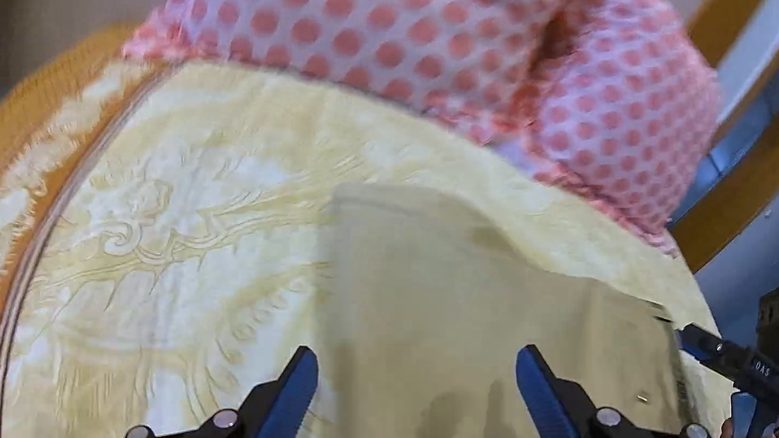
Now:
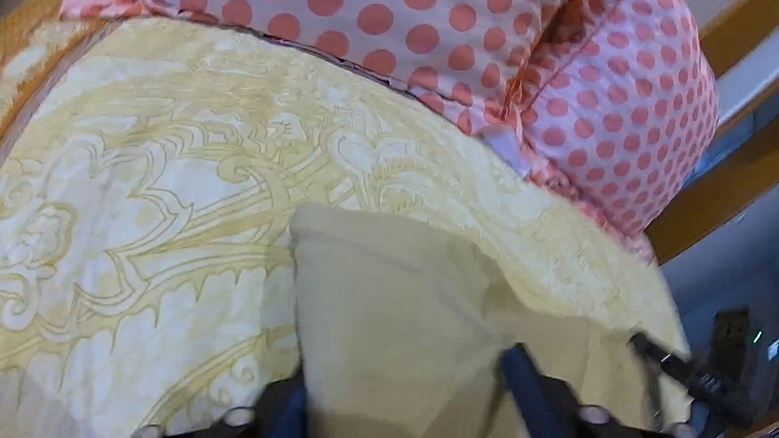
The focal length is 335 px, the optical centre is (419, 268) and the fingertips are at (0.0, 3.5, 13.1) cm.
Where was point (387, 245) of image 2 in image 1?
[403, 206]
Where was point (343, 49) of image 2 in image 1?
[366, 81]
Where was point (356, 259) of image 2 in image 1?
[379, 213]
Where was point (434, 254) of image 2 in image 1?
[439, 214]
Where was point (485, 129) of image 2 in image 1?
[493, 139]
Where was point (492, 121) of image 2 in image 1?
[499, 131]
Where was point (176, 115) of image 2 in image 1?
[243, 130]
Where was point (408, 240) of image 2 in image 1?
[419, 205]
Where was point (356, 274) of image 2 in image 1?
[379, 222]
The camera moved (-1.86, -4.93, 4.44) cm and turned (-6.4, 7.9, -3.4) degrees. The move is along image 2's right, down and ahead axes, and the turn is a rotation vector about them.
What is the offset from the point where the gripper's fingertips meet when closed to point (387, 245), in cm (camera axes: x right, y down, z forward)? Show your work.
Match in image 1: (403, 206)
Lens distortion: small
Corrected for the turn = (403, 206) rotated by (6.4, -7.9, 3.4) degrees = (360, 163)
Disparity in y = 163 - 245 = -82 px
Pixels from centre = 163 - 268 = -105 px
Depth = (focal length * move down - pixels from centre * move ahead) / disparity = (335 * (-4.93) - (-105) * 4.44) / (-82) = (-1651.55 - (-466.2)) / (-82) = -1185.35 / (-82) = 14.5 cm
Right of the camera = (x - centre x) * depth / focal length = (387 - 419) * 14.5 / 335 = -1.4 cm
Down from the camera = (y - centre y) * depth / focal length = (245 - 268) * 14.5 / 335 = -1.0 cm
Offset = (right, down, depth) - fingertips = (-1.4, -1.0, 14.5) - (0.0, 3.5, 13.1) = (-1.4, -4.5, 1.4) cm
Between the fingers? no
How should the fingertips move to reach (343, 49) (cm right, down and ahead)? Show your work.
Match in image 1: (366, 81)
Lens distortion: too large to triangulate
Estimated depth ≈ 23.5 cm
Right of the camera ≈ -6.5 cm
Down from the camera ≈ -18.6 cm
Offset = (right, down, depth) - fingertips = (-6.5, -18.6, 23.5) - (0.0, 3.5, 13.1) = (-6.5, -22.1, 10.4) cm
Between the fingers? no
